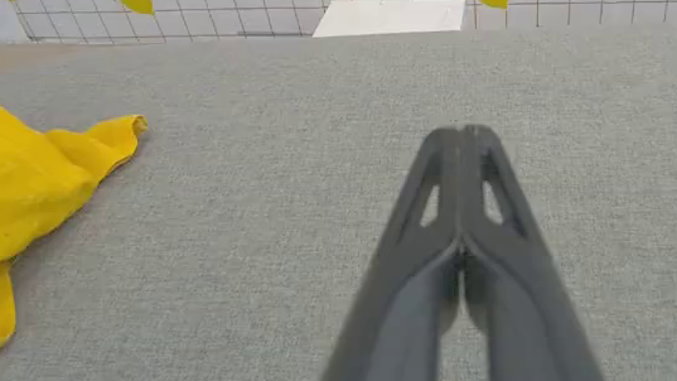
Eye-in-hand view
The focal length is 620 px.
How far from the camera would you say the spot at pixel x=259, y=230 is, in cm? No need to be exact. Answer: About 31cm
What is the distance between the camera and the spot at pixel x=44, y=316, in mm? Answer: About 303mm
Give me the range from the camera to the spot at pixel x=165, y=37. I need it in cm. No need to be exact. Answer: About 111cm
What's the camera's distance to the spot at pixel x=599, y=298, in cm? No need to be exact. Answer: About 24cm
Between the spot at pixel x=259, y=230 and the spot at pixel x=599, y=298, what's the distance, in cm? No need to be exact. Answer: About 16cm
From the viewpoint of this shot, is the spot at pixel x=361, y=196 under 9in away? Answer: No
